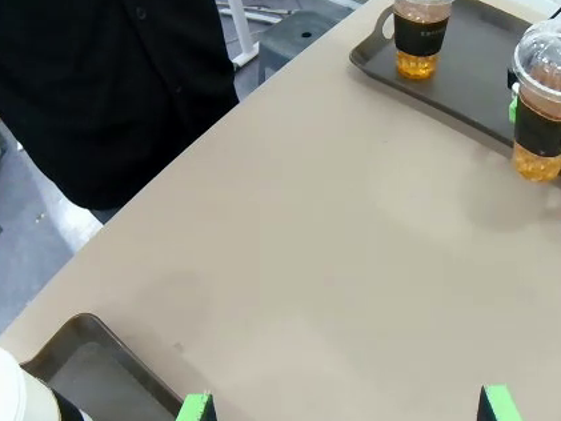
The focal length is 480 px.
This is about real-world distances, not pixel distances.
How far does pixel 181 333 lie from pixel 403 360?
0.751 ft

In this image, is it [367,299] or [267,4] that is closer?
[367,299]

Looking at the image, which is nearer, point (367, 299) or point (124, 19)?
point (367, 299)

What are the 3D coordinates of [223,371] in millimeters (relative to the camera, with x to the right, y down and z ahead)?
(-59, 159, 461)

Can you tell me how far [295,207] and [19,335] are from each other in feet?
1.198

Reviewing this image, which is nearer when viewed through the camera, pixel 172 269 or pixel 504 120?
pixel 172 269

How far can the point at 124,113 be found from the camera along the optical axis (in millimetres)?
647

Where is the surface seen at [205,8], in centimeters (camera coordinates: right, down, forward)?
(-10.9, -28.7, 64.4)

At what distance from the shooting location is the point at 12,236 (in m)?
1.696

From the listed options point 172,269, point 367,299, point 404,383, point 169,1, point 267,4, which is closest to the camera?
point 404,383

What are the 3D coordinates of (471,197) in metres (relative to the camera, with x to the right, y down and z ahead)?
(0.225, -0.018, 0.542)

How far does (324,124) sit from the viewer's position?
0.629m

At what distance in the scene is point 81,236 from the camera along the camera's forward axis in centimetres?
165.7

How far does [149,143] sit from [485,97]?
49.3 centimetres

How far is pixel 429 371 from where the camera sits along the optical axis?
43.7 cm

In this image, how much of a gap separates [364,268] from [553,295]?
8.44 inches

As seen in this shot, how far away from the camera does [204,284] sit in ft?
1.698

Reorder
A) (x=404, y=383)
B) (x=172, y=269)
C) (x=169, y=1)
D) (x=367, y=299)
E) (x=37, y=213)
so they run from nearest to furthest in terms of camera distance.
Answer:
(x=404, y=383) < (x=367, y=299) < (x=172, y=269) < (x=169, y=1) < (x=37, y=213)

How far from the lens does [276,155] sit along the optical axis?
609mm

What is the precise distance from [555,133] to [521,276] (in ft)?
0.563

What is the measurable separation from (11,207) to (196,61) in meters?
1.484

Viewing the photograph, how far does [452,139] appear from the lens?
0.595 m

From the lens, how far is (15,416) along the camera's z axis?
0.932 feet
